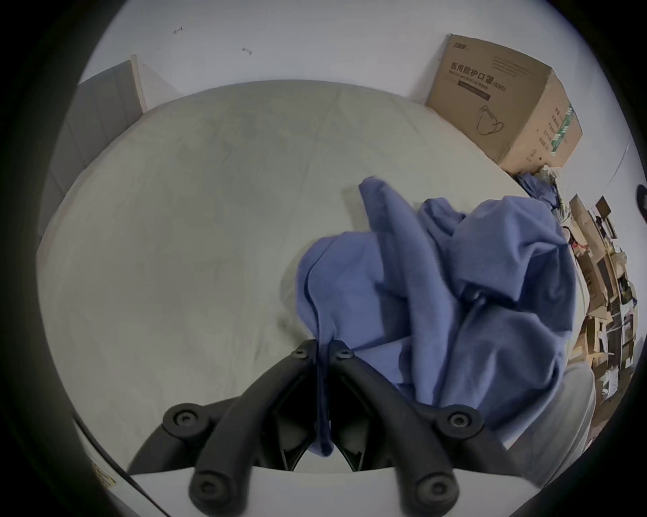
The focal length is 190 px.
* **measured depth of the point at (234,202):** 17.4 cm.
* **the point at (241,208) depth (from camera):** 17.0 cm.
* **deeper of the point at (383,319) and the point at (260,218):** The point at (260,218).
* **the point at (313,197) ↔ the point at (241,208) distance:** 7.3 cm.
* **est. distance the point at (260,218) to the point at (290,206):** 3.2 cm.
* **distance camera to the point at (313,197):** 18.8 cm.
